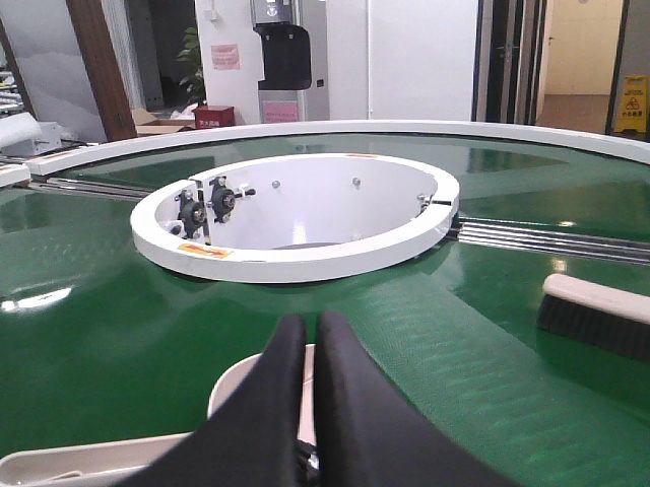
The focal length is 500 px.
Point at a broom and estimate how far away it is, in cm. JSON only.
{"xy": [594, 316], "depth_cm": 50.3}
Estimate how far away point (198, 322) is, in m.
0.589
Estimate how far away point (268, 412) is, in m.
0.077
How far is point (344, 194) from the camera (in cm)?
121.3
